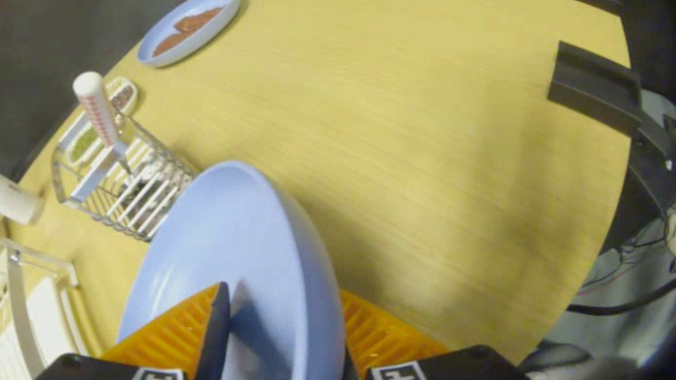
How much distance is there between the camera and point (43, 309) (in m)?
0.203

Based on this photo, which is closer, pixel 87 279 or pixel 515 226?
pixel 515 226

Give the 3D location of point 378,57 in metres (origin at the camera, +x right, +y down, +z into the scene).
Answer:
(0.039, -0.128, 0.255)

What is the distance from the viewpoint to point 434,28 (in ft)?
0.811

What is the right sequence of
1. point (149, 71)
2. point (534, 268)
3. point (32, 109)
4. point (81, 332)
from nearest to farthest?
point (534, 268) → point (81, 332) → point (149, 71) → point (32, 109)

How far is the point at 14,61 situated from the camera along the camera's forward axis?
392 millimetres

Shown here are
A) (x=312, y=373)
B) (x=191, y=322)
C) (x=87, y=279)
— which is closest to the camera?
(x=312, y=373)

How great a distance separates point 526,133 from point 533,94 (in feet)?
0.127

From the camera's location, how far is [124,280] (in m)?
0.231

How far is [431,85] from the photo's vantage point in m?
0.223

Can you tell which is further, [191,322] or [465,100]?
[465,100]

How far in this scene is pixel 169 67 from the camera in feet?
1.269

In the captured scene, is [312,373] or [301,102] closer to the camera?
[312,373]

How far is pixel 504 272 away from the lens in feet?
0.491

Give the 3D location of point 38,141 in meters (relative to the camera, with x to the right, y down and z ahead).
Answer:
(-0.772, -0.131, 0.562)

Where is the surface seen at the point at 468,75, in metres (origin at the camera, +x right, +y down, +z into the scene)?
(0.102, -0.094, 0.214)

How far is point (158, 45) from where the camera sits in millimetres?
426

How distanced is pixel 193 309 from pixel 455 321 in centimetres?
12.6

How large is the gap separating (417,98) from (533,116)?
0.087m

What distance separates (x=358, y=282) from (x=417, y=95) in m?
0.152

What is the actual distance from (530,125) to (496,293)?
118mm

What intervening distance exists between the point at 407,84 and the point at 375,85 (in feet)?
0.088

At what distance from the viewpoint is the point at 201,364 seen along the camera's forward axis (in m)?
0.078
